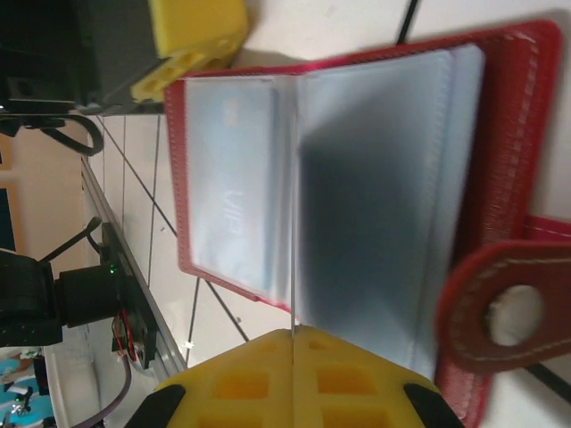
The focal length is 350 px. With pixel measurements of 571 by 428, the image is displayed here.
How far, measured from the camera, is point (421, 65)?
3.53 inches

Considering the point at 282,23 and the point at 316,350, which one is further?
the point at 282,23

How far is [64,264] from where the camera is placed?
69.3 centimetres

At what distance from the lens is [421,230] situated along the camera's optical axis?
9.5 centimetres

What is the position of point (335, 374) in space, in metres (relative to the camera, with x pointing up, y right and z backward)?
(-0.032, 0.010, -0.071)

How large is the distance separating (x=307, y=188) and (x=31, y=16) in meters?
0.138

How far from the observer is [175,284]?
0.287 metres

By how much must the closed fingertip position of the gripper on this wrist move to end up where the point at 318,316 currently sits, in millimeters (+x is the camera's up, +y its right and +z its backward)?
(-3, 10, -40)

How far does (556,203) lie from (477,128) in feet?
0.078

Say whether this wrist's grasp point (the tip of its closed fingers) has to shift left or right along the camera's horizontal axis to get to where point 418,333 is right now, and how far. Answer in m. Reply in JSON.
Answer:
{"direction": "right", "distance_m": 0.036}

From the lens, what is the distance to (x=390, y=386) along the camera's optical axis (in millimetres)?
62

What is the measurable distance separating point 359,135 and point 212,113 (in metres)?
0.075

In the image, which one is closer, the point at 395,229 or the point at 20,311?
the point at 395,229

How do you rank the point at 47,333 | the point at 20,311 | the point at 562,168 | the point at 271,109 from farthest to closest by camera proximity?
the point at 47,333
the point at 20,311
the point at 271,109
the point at 562,168

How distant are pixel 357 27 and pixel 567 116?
0.068 metres

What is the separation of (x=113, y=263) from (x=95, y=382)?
48.8 cm

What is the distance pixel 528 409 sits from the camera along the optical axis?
3.38 inches

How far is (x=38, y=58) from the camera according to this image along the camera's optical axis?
15.4 centimetres

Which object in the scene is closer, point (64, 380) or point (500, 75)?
point (500, 75)

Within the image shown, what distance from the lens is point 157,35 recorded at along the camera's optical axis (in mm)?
137

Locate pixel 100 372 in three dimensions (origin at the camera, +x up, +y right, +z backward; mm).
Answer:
(-327, -391, -738)

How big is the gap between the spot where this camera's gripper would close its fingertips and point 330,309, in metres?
0.037

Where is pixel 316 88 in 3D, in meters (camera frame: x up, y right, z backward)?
(0.045, 0.011, -0.123)

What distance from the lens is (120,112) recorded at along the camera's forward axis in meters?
0.178

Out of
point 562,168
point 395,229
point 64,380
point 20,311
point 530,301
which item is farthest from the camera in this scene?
point 64,380

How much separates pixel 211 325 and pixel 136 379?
26.3cm

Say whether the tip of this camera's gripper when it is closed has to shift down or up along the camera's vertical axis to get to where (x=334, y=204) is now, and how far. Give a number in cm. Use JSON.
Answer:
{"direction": "up", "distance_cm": 3.9}
